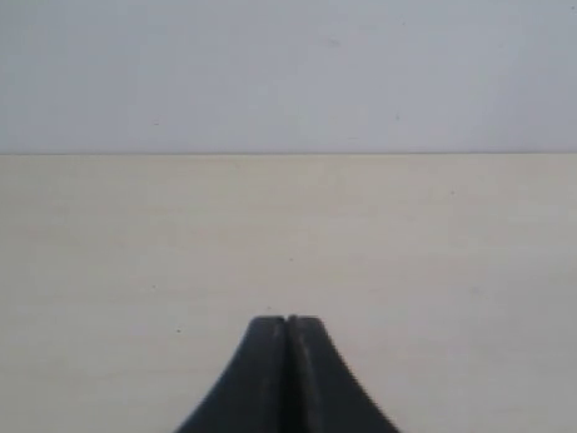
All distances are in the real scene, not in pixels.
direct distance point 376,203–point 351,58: 14 centimeters
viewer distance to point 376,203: 59 centimeters
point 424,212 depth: 59 centimeters
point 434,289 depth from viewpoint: 50 centimeters
